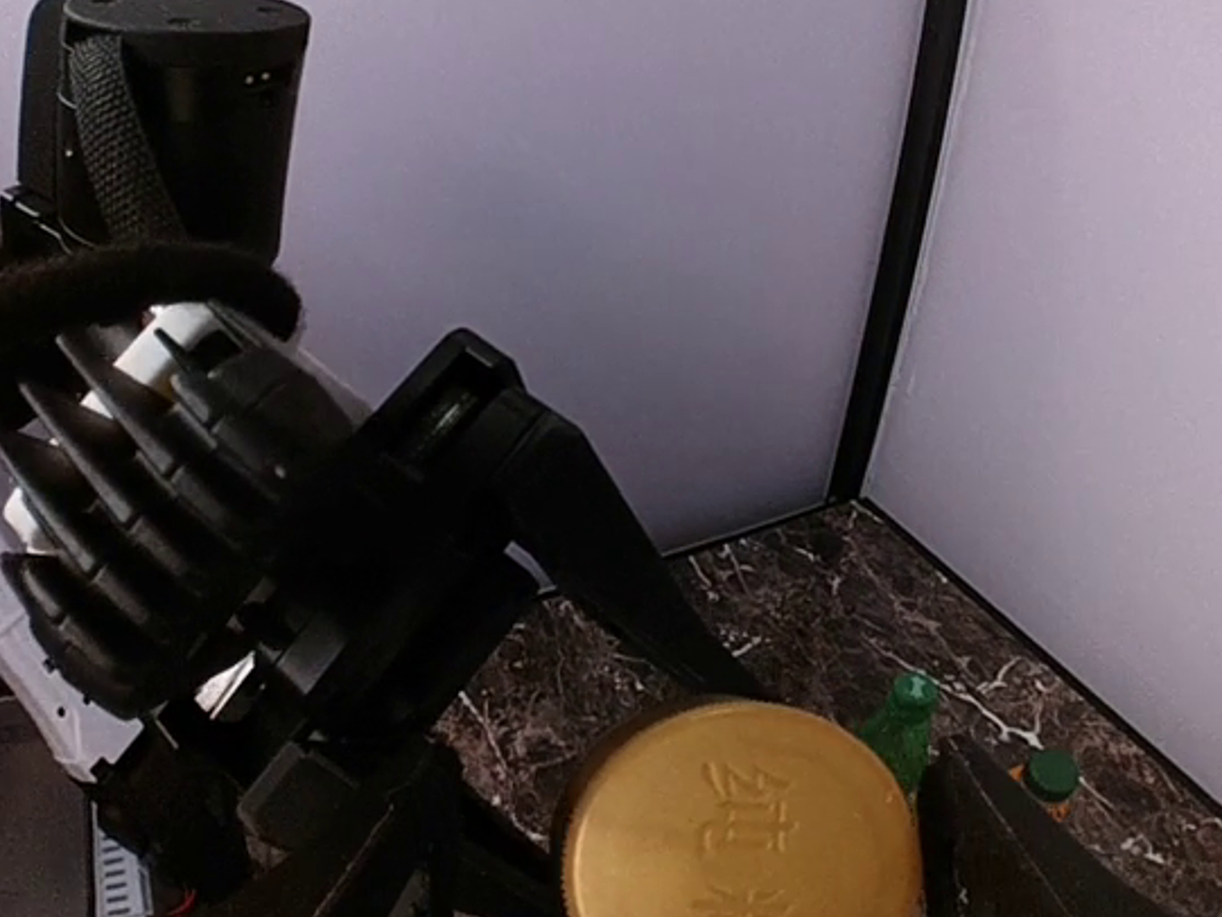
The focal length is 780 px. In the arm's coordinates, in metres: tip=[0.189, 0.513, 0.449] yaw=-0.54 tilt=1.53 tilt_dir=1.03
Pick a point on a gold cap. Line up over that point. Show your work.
Gold cap: pixel (737, 811)
Going straight down, the gripper lands at: (695, 778)
Error right in the image ≈ 0.004 m
Error up in the image ≈ -0.012 m
Image right, in the arm's axes = (cos(yaw), sin(yaw)) = (cos(-0.54), sin(-0.54)) = (0.858, -0.514)
Image up, in the arm's axes = (-sin(yaw), cos(yaw)) = (0.514, 0.858)
Move = error right · image right + error up · image up = 0.004 · (0.858, -0.514) + (-0.012) · (0.514, 0.858) = (-0.003, -0.012) m
Goal = tip + move = (0.189, 0.513) + (-0.003, -0.012) = (0.186, 0.501) m
Distance to move = √((-0.003)² + (-0.012)²) = 0.012 m
Already lined up (within 0.02 m)? 0.012 < 0.02, so yes
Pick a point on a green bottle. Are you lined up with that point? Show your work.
Green bottle: pixel (897, 732)
Going straight down, the gripper lands at: (695, 778)
Error right in the image ≈ 0.166 m
Error up in the image ≈ 0.242 m
Image right, in the arm's axes = (cos(yaw), sin(yaw)) = (cos(-0.54), sin(-0.54)) = (0.858, -0.514)
Image up, in the arm's axes = (-sin(yaw), cos(yaw)) = (0.514, 0.858)
Move = error right · image right + error up · image up = 0.166 · (0.858, -0.514) + 0.242 · (0.514, 0.858) = (0.267, 0.122) m
Goal = tip + move = (0.189, 0.513) + (0.267, 0.122) = (0.456, 0.635) m
Distance to move = √(0.267² + 0.122²) = 0.294 m
Lined up (within 0.02 m)? 0.294 ≥ 0.02, so no
